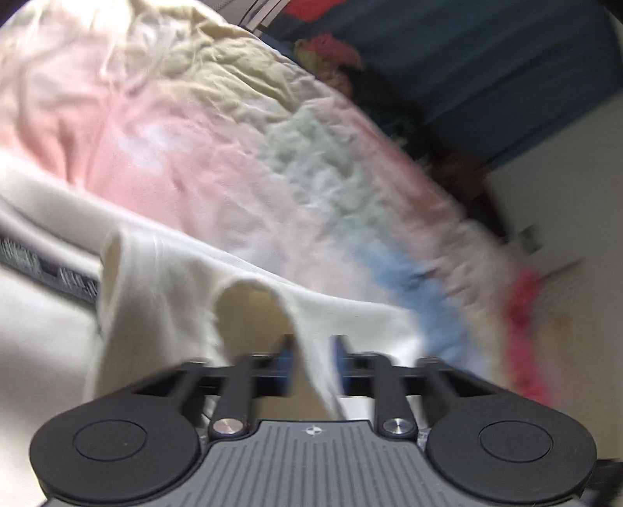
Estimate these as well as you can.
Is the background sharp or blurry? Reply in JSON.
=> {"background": "blurry"}
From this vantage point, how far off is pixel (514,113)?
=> About 53.4in.
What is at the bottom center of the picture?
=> a grey and black robot gripper
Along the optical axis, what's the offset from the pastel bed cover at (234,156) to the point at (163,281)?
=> Just about -6.0in.
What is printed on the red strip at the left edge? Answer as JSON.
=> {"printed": "light lettering, not clearly legible", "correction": "the strip is black, not red"}
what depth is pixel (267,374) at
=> About 3.6in from the camera.
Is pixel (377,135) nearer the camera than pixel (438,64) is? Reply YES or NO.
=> YES
